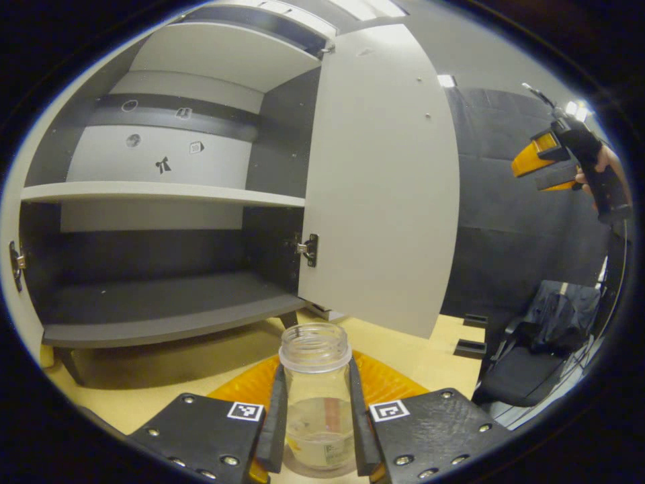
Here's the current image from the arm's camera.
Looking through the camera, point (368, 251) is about 31 cm away.
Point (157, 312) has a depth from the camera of 25 cm.
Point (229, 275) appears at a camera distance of 49 cm.
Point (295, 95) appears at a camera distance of 42 cm.
